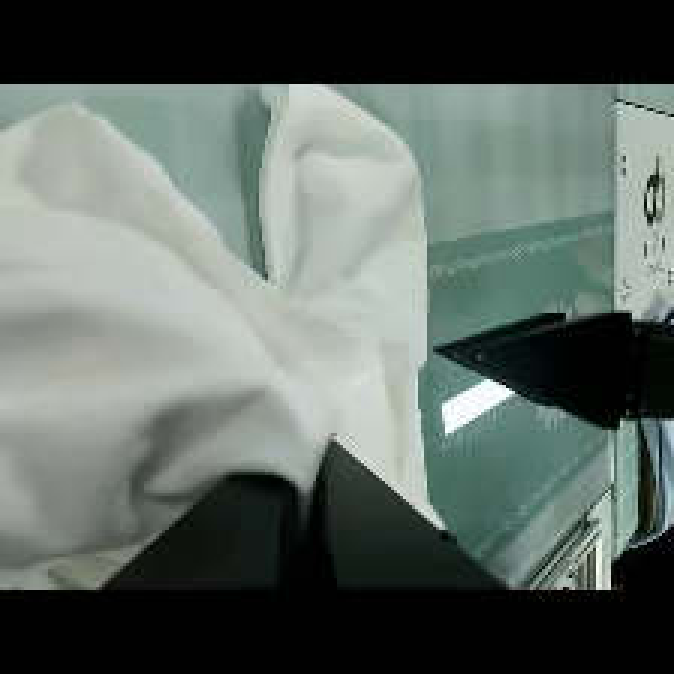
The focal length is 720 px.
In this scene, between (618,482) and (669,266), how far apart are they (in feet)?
1.116

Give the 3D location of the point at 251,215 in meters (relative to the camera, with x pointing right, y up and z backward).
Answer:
(-0.030, 0.064, -0.344)

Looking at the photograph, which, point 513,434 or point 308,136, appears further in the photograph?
point 513,434

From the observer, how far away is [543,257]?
2.079 feet

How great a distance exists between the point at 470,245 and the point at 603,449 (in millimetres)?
406

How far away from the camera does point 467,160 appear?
509 millimetres

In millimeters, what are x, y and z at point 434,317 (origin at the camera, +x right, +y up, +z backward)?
(81, 21, -484)

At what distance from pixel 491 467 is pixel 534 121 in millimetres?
287

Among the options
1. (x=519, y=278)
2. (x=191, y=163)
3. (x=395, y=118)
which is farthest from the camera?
(x=519, y=278)

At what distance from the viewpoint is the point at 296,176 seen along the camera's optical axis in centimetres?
34.8

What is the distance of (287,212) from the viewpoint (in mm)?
344

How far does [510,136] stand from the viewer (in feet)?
1.844

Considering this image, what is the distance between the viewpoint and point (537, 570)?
66.4cm

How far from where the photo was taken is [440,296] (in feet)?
1.606

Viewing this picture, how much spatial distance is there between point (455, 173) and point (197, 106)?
0.236m

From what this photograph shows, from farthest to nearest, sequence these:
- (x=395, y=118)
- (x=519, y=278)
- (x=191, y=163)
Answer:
(x=519, y=278) → (x=395, y=118) → (x=191, y=163)

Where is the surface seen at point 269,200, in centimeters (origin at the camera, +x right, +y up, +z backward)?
(-2.1, 6.9, -33.5)

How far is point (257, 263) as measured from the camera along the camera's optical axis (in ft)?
1.141

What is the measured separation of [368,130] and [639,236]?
62.4 cm

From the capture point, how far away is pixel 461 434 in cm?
52.8

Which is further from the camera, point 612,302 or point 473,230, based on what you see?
point 612,302

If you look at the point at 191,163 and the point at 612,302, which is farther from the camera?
the point at 612,302

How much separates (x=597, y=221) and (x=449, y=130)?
0.329 metres
